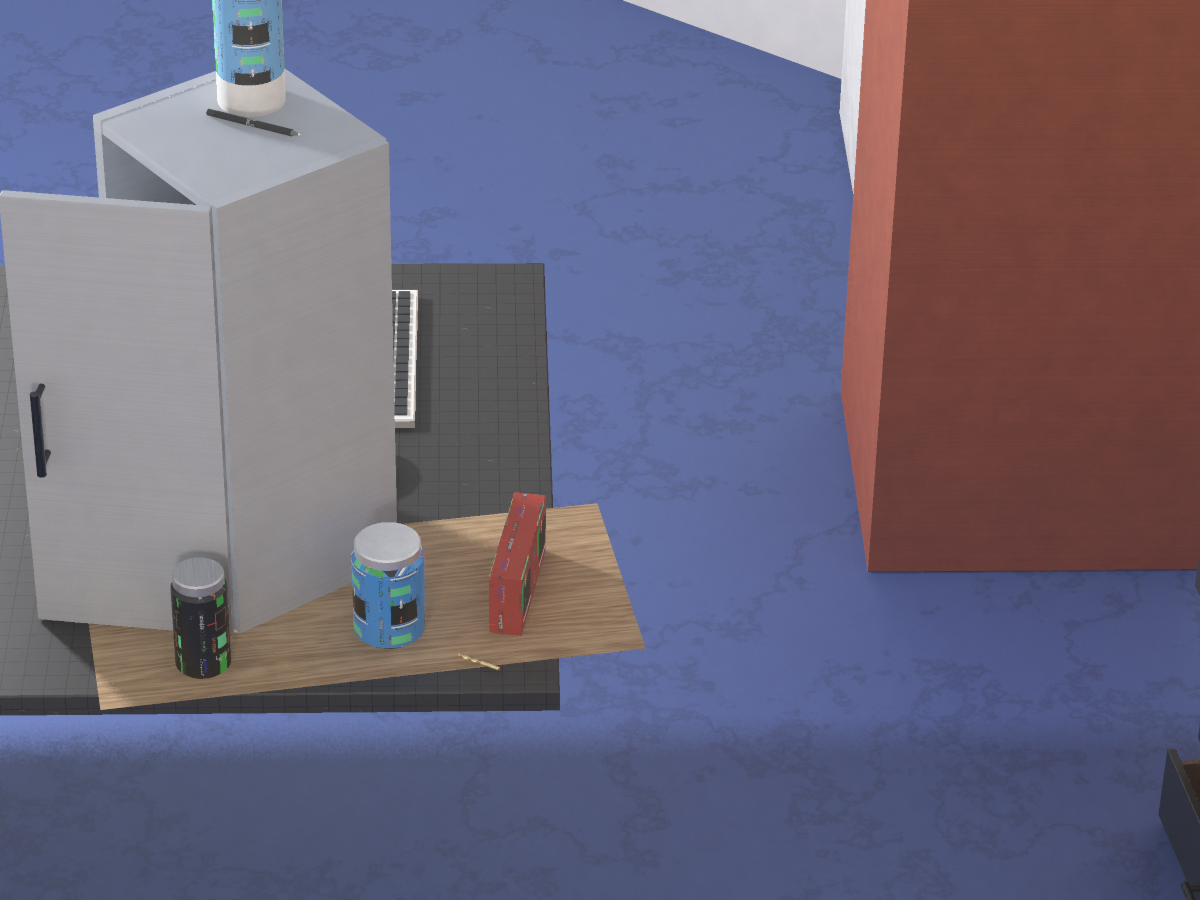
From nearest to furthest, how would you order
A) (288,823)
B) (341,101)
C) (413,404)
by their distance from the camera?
(413,404), (288,823), (341,101)

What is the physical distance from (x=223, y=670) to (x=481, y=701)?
297 mm

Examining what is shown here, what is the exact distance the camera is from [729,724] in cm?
526.1

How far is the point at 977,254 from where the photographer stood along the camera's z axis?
5.229 meters

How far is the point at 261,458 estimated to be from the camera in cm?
413.8

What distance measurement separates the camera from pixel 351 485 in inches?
167.47

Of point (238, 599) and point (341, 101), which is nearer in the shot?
point (238, 599)

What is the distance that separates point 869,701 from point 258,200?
1.680 meters

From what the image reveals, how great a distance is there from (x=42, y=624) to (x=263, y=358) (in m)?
0.454

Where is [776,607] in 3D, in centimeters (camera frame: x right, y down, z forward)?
(26.4, 23.6, 548.5)

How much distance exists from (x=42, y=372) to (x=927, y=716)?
67.12 inches

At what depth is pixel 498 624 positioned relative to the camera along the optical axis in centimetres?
425.0

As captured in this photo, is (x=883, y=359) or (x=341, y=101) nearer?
(x=883, y=359)

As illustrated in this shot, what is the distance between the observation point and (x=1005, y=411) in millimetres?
5390

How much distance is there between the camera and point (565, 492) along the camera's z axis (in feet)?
18.752

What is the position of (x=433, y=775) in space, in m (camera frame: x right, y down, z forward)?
(-0.234, 0.458, 5.160)

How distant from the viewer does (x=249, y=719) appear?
525.4cm
